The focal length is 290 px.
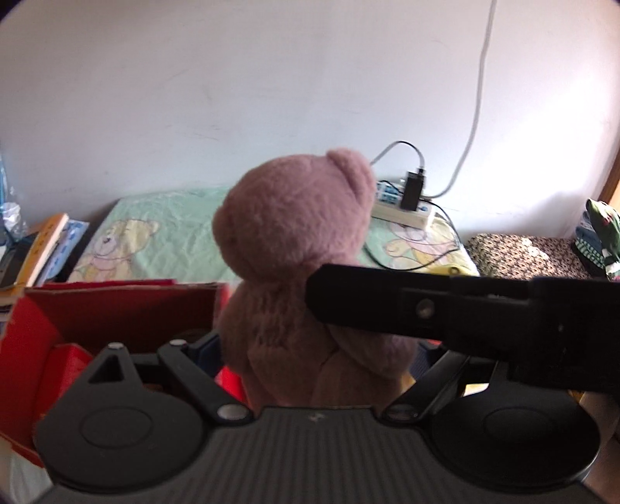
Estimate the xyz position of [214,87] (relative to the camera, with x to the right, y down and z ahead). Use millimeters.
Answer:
(-225, -362, 506)

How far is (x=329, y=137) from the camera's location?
61.6 centimetres

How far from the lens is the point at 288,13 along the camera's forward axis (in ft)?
1.362

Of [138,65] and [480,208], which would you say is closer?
[138,65]

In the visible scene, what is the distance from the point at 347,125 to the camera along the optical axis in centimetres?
59.7

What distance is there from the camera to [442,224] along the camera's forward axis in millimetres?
556

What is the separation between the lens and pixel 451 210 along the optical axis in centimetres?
77.3

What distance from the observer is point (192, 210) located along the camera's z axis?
54.5 centimetres

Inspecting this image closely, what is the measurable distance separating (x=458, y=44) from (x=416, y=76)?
0.139 meters

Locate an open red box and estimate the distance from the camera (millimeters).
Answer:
(116, 310), 243 millimeters

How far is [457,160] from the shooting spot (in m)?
0.666

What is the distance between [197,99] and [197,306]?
49.8 cm

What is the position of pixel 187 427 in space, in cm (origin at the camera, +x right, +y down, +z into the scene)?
(-2.9, 3.7, 5.1)

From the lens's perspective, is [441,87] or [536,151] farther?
[536,151]

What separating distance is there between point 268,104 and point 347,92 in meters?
0.170

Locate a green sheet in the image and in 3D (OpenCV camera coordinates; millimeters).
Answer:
(174, 233), at (-270, -45, 488)

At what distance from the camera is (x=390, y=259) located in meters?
0.470

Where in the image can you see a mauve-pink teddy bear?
[295,240]

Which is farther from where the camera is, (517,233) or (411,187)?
(517,233)

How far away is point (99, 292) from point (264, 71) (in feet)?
1.675

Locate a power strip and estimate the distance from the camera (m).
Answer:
(403, 209), 0.538 m
